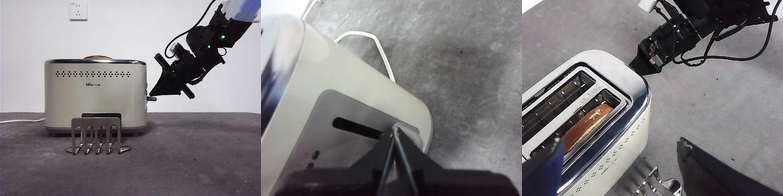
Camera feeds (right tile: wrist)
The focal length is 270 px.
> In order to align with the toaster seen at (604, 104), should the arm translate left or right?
left
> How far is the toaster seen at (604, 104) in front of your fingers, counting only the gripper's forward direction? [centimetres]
25.8 cm
